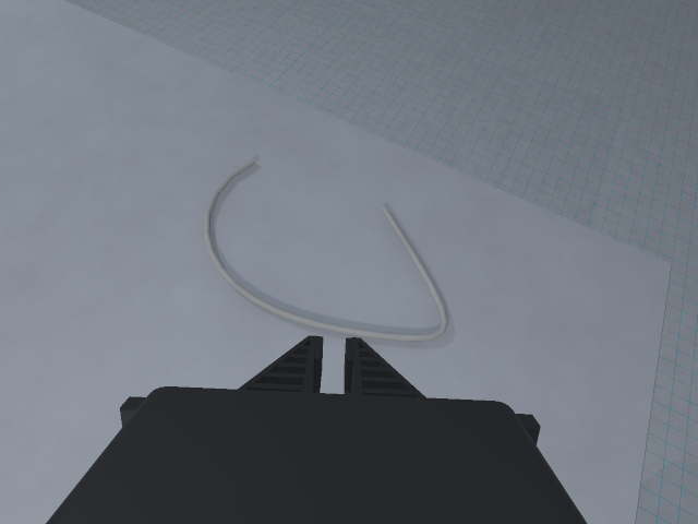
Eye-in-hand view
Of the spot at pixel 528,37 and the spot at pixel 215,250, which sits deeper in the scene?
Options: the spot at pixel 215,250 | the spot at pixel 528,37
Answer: the spot at pixel 528,37
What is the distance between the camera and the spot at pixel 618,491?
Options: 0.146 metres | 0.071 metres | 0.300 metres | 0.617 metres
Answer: 0.300 metres
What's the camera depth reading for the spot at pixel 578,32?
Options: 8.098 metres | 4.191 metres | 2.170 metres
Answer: 2.170 metres
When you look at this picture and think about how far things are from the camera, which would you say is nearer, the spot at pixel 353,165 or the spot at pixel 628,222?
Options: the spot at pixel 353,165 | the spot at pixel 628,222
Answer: the spot at pixel 353,165
